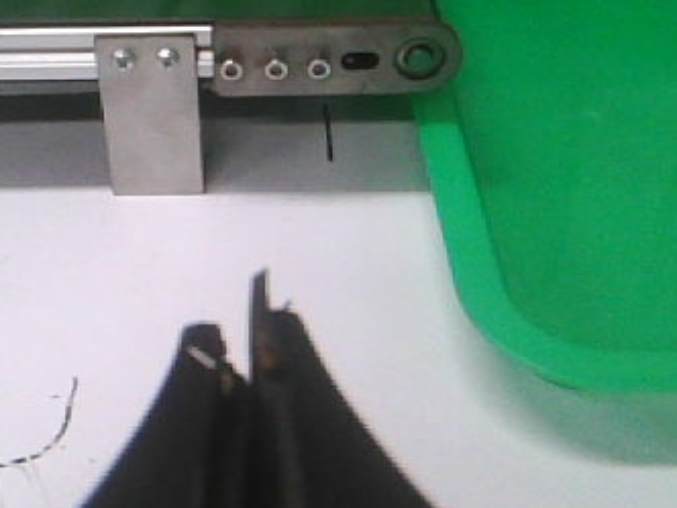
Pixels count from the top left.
### How far forward is the green plastic tray located at (661, 125), measured from the fingertips along where the gripper points? Tell me briefly.
Around 26.9 cm forward.

### is the gripper right of the green plastic tray located at (661, 125)
True or false?
false

